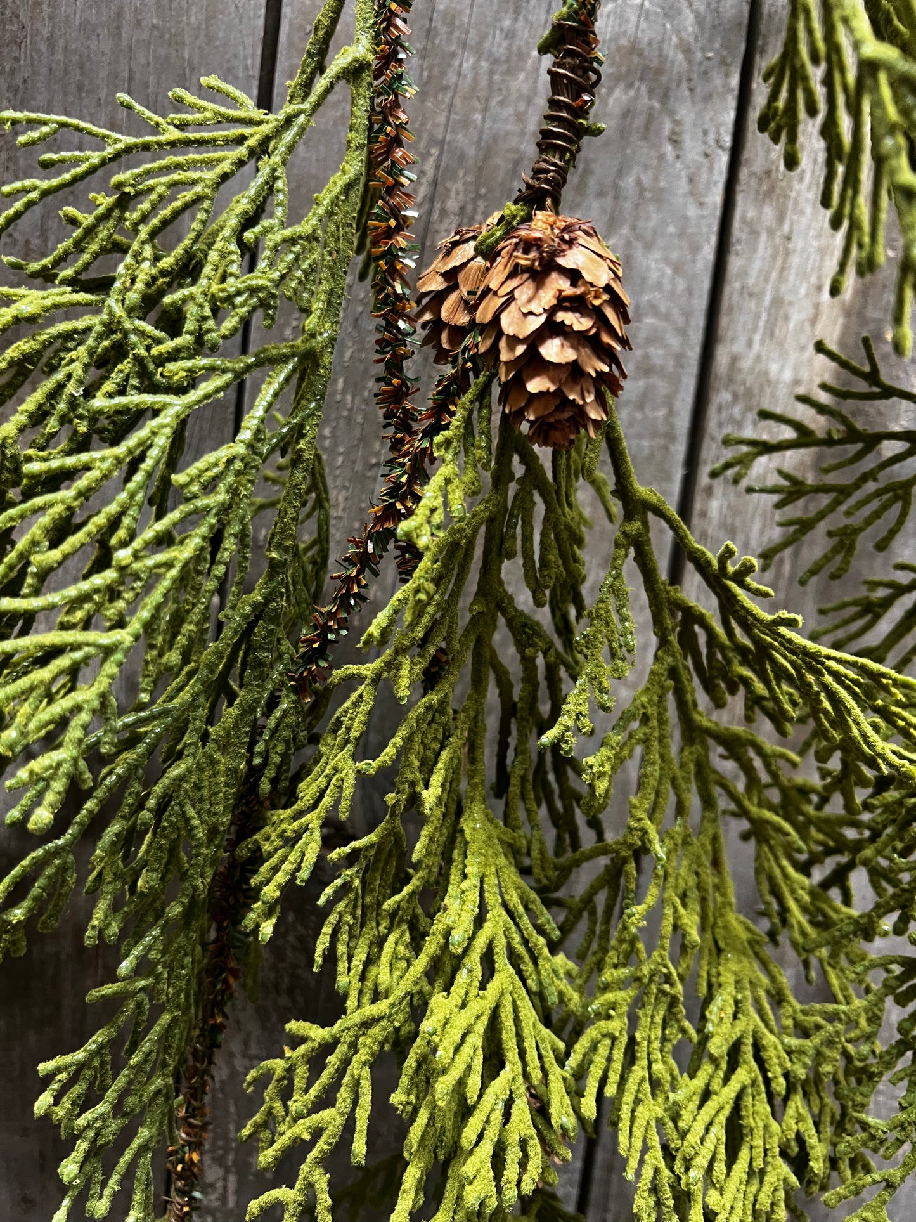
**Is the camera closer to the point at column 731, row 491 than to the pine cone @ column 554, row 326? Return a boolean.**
false

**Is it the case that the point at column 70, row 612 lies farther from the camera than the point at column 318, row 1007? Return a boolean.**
false

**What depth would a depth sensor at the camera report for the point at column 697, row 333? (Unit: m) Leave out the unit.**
0.290

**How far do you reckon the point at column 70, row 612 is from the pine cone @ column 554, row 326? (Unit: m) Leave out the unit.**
0.095

